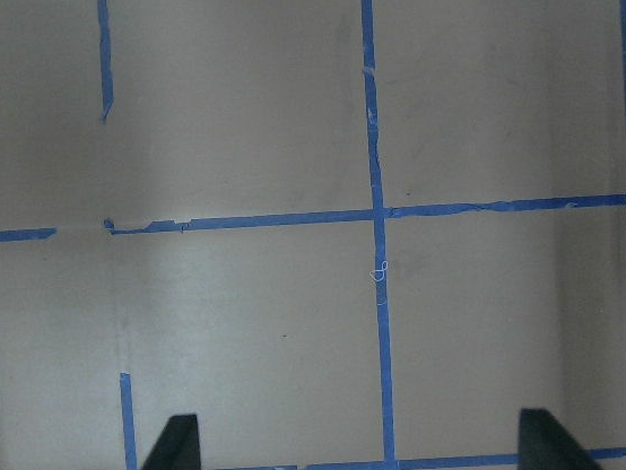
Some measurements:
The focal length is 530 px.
Seen from the camera, point (448, 189) lies at a depth of 48.6 centimetres.
Point (354, 375) has a depth from the camera of 49.5 centimetres.
The estimated distance from point (78, 57) to point (448, 189) is 36.2 centimetres.
